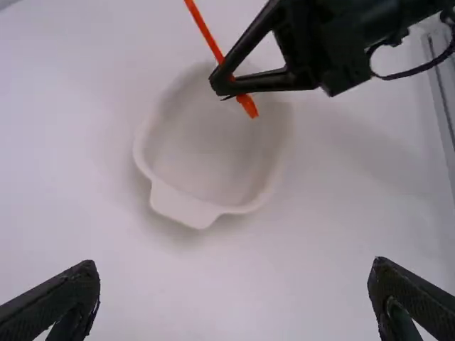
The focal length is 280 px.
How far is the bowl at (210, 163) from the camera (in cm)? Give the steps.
Actual span ≈ 14.0 cm
Edge pixels: (148, 119), (272, 184)
Apparent span = √((272 - 148)² + (184 - 119)²) = 140 px
Distance from the camera = focal length × actual span / apparent span = 280 × 14.0 / 140 = 28.0 cm
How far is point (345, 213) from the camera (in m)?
0.32
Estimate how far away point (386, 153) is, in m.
0.40
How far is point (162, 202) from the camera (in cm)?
22.7
